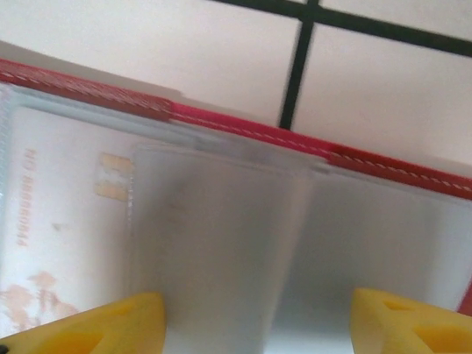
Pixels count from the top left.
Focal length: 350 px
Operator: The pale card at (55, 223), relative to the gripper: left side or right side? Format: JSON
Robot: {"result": "left"}
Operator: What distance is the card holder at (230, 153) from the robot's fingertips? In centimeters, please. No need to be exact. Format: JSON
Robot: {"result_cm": 4}
